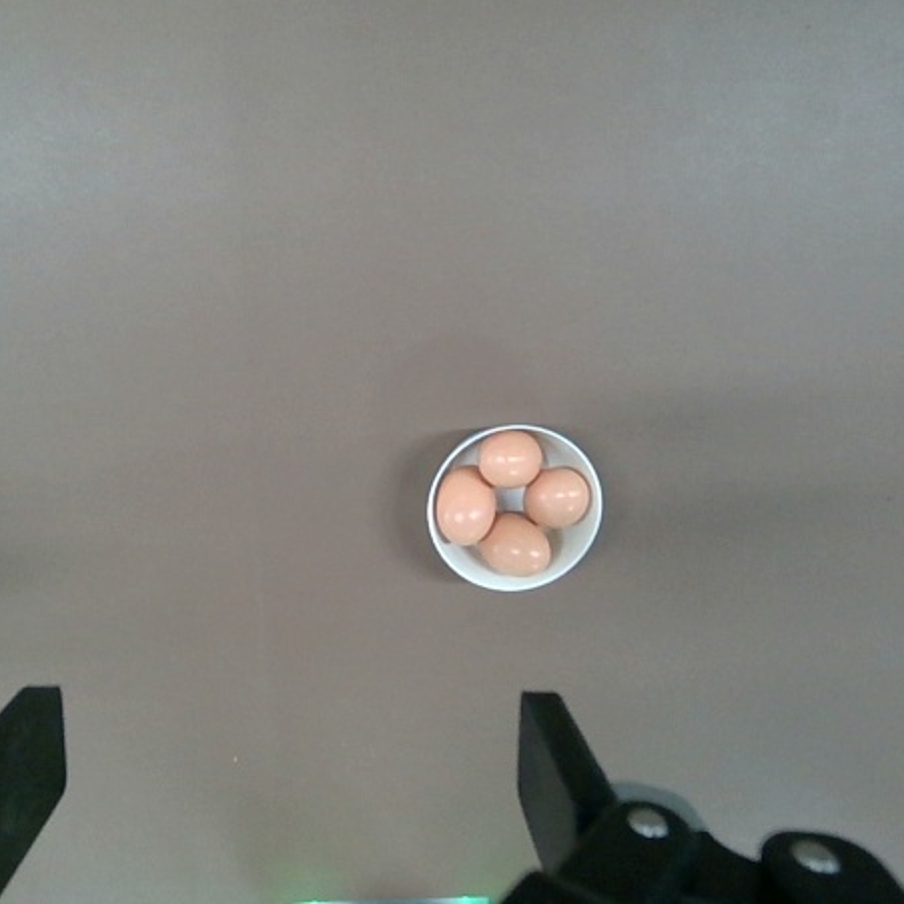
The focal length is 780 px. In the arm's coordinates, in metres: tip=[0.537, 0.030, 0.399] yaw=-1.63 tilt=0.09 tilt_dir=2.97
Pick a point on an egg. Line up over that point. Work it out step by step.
Egg: at (468, 502)
Where the gripper would land: (334, 396)
Error right in the image ≈ 0.089 m
Error up in the image ≈ -0.066 m
Image right, in the arm's axes = (cos(yaw), sin(yaw)) = (cos(-1.63), sin(-1.63)) = (-0.059, -0.998)
Image up, in the arm's axes = (-sin(yaw), cos(yaw)) = (0.998, -0.059)
Move = error right × image right + error up × image up = 0.089 × (-0.059, -0.998) + (-0.066) × (0.998, -0.059) = (-0.071, -0.085) m
Goal = tip + move = (0.537, 0.030) + (-0.071, -0.085) = (0.466, -0.055) m
Distance to move = √((-0.071)² + (-0.085)²) = 0.111 m
Lined up already (within 0.02 m)? 0.111 ≥ 0.02, so no
